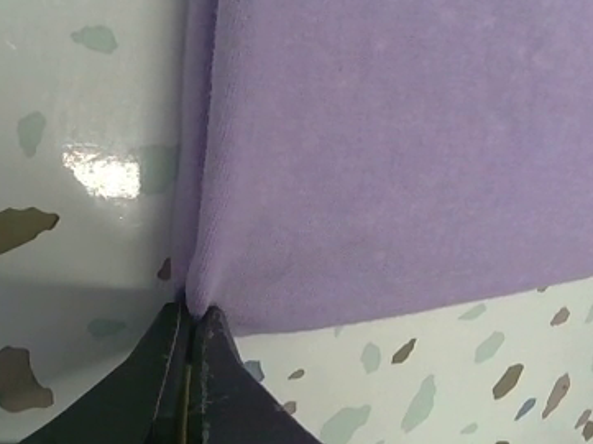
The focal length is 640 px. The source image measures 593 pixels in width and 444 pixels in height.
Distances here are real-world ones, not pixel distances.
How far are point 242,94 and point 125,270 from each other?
0.05 m

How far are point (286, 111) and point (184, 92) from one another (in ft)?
0.08

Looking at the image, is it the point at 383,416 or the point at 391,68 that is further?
the point at 383,416

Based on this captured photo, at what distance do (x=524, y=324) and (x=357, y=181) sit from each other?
111 millimetres

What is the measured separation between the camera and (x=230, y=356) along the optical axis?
10.9cm

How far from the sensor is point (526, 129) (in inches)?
7.48

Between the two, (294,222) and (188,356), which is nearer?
(188,356)

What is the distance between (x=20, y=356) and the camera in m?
0.13

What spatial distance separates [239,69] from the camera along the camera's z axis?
0.434 ft

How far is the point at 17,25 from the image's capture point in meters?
0.11

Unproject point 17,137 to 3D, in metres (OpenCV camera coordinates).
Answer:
(-0.052, -0.016, 0.114)

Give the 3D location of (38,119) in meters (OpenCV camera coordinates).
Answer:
(-0.048, -0.019, 0.115)

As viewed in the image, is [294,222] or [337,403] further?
[337,403]

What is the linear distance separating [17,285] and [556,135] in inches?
6.22

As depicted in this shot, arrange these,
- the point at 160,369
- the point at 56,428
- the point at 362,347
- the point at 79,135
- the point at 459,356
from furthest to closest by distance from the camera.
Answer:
1. the point at 459,356
2. the point at 362,347
3. the point at 79,135
4. the point at 160,369
5. the point at 56,428

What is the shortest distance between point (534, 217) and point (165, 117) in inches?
5.08

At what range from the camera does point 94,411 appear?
0.272ft

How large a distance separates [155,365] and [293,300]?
0.07 metres

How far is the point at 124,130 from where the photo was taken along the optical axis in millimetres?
126

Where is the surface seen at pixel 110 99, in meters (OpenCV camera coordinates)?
(-0.036, -0.024, 0.122)

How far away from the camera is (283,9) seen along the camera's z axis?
133 mm

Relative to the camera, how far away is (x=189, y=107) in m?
0.13

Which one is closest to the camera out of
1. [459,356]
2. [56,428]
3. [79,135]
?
[56,428]
